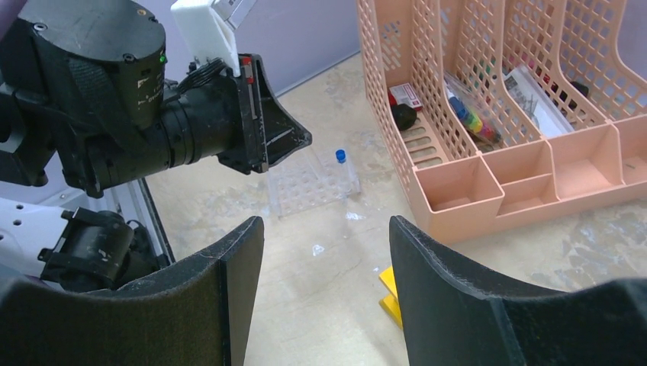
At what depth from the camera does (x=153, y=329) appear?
0.185 ft

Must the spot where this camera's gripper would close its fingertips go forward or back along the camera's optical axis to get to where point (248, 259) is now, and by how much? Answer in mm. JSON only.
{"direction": "back", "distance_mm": 31}

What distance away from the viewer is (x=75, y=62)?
0.516ft

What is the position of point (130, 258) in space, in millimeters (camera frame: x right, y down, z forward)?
(-253, 88, 417)

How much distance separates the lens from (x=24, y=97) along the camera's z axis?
180 mm

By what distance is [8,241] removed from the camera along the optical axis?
1.040ft

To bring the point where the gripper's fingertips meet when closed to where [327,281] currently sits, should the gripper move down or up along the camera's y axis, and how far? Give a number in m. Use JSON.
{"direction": "down", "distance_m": 0.105}

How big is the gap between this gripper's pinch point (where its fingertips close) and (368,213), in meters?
0.333

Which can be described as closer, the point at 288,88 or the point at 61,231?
the point at 61,231

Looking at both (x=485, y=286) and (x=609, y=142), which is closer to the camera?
(x=485, y=286)

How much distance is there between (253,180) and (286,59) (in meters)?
0.299

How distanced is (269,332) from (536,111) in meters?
0.477

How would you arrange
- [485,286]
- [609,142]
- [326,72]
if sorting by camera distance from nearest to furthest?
[485,286] < [609,142] < [326,72]

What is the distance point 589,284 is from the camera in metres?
0.372

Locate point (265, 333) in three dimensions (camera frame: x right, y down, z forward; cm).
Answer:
(-7.8, 17.8, 40.4)

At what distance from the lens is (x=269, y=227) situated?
1.620 ft

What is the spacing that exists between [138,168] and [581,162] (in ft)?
1.664

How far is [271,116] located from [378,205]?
9.14 inches

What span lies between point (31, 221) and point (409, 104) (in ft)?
1.737

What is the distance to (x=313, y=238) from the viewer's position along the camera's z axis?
47.0cm

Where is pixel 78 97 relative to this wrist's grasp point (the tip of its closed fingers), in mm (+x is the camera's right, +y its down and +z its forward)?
(-132, -64, 25)

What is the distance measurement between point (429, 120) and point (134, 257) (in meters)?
0.477

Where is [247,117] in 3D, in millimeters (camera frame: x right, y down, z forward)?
(-65, -57, 263)

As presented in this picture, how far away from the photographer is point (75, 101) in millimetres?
177

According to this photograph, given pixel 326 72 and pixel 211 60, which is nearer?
pixel 211 60

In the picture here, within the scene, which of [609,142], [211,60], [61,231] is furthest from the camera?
[609,142]

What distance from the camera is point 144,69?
17.3 cm
